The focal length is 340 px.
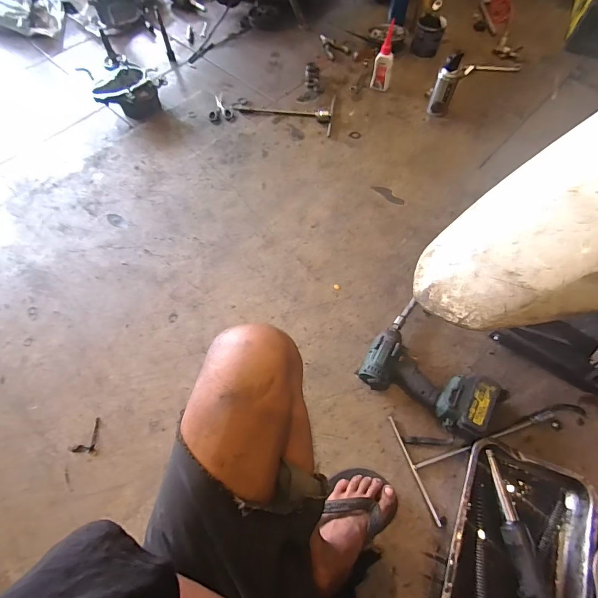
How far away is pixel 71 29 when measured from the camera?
135.0cm

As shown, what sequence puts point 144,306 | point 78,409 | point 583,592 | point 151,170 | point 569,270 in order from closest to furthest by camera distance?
1. point 569,270
2. point 583,592
3. point 78,409
4. point 144,306
5. point 151,170

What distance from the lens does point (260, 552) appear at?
0.352m

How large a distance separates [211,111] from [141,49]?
0.500m

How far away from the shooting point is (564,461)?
66.2 cm

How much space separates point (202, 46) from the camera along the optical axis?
4.310 ft

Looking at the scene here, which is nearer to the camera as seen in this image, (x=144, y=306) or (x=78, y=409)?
(x=78, y=409)

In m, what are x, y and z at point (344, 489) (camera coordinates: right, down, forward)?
(0.081, 0.342, 0.611)

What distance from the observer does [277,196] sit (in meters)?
0.965

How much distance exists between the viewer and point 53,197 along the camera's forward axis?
994 mm

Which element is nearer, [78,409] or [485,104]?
[78,409]

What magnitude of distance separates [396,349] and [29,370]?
813mm

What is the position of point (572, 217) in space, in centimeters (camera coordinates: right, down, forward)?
(15.0, -4.4, 18.6)

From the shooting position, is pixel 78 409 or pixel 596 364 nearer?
pixel 596 364

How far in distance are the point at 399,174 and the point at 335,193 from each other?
216mm

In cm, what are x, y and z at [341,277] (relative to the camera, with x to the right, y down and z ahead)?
(10.5, -5.4, 84.3)

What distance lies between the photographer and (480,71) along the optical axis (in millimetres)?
1256

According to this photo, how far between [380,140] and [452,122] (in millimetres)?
266

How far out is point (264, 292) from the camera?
82.7cm

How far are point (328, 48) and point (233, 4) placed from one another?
448 millimetres

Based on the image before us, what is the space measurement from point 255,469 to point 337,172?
0.878 m

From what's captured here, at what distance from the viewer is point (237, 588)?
33.6 cm

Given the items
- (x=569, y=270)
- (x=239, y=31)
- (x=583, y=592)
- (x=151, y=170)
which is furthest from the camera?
(x=239, y=31)
